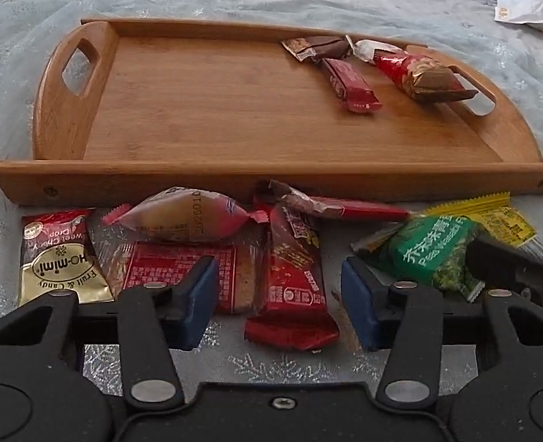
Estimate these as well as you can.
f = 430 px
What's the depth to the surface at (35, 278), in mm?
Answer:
163 mm
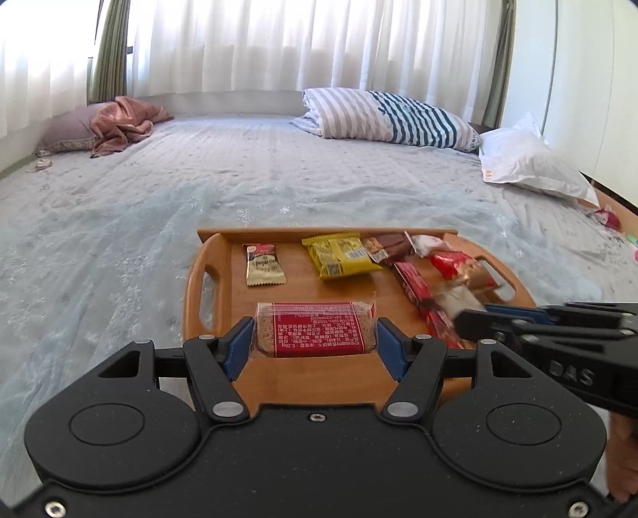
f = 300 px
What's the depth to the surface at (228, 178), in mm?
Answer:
581 mm
